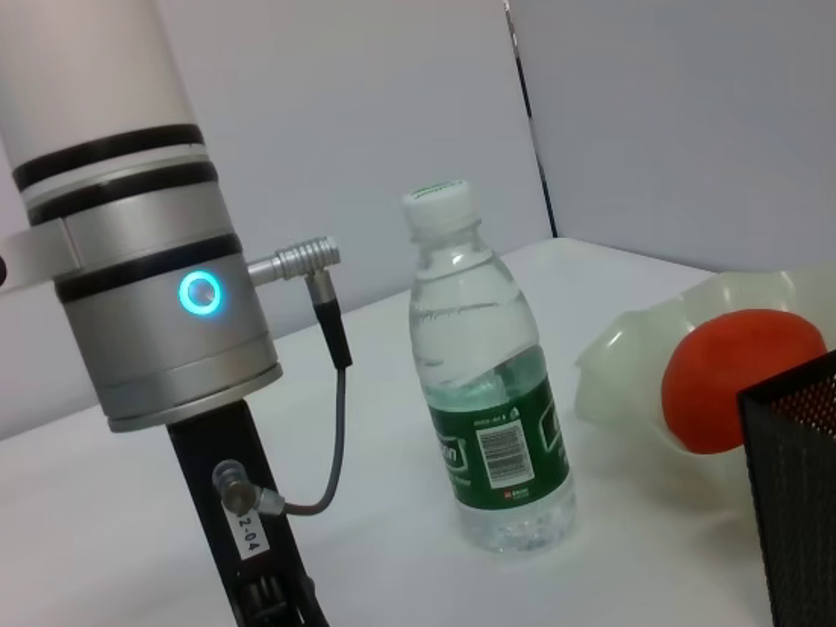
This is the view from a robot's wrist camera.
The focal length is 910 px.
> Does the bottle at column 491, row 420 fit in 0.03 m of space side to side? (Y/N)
N.
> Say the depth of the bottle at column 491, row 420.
0.412 m.
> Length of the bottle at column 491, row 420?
0.178 m.
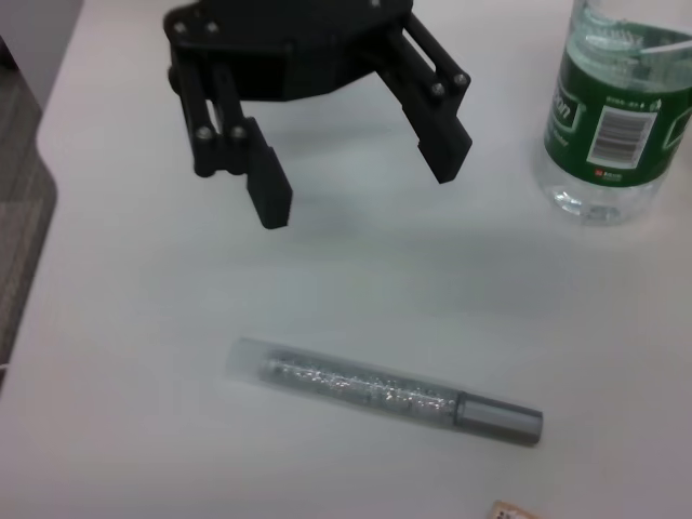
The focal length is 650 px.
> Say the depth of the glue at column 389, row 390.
0.260 m.
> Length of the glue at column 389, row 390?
0.131 m.
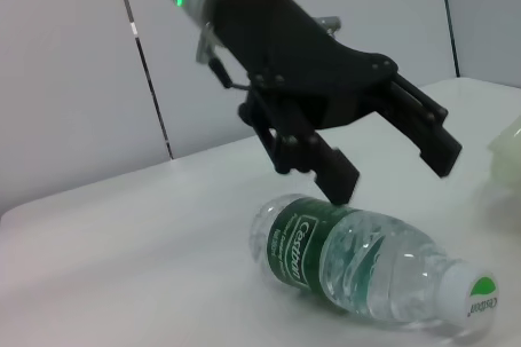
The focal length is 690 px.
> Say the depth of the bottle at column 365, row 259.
0.392 m.
